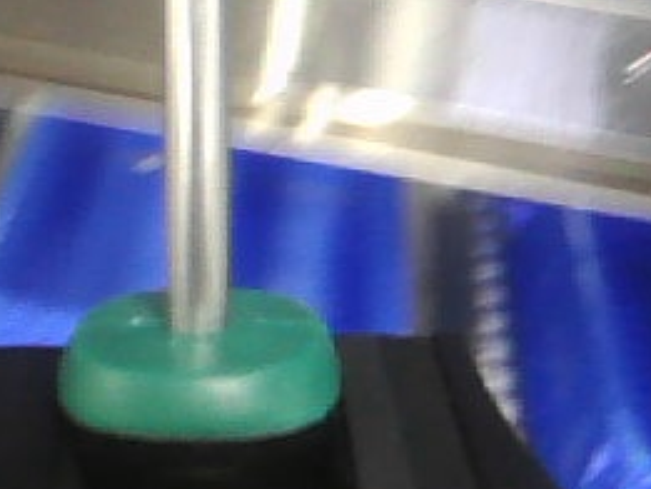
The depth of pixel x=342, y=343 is 11.6 centimetres.
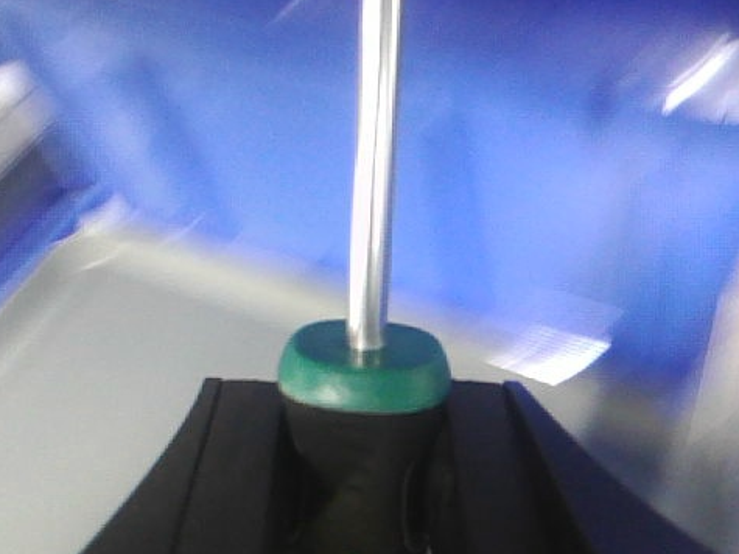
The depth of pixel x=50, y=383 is 35.9 centimetres.
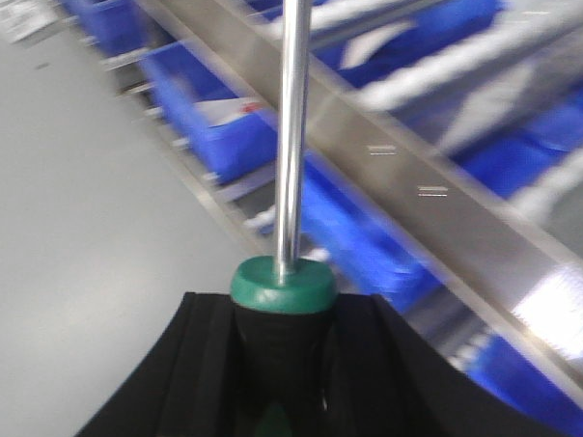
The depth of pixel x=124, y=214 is 141.8 centimetres.
